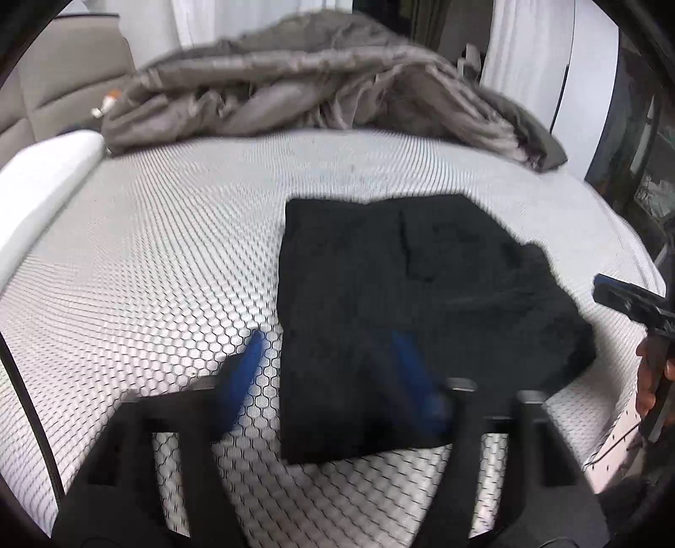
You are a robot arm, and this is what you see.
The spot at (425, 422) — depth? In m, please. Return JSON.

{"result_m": 0.064}

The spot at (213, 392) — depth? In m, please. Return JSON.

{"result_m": 0.066}

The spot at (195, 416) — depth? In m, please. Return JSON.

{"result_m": 0.055}

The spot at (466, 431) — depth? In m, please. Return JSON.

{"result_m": 0.051}

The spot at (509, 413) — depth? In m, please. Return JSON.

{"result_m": 0.055}

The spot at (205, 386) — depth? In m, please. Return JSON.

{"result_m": 0.068}

